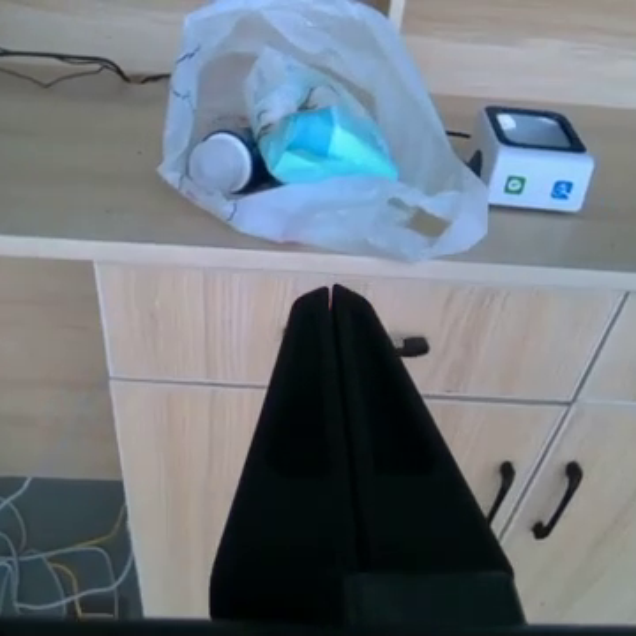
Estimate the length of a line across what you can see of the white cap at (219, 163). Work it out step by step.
Real span ≈ 5.6 cm
Edge pixels: (188, 163), (251, 163)
Span in the image = 251 - 188 = 63 px
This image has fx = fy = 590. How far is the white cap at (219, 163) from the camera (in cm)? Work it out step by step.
Distance from the camera = focal length · real span / span in the image = 590 · 5.6 / 63 = 52.4 cm
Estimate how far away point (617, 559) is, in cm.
75.9
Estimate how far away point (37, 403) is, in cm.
124.4
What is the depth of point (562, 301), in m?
0.510
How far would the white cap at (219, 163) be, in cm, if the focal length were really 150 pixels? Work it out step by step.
Distance from the camera = focal length · real span / span in the image = 150 · 5.6 / 63 = 13.3 cm
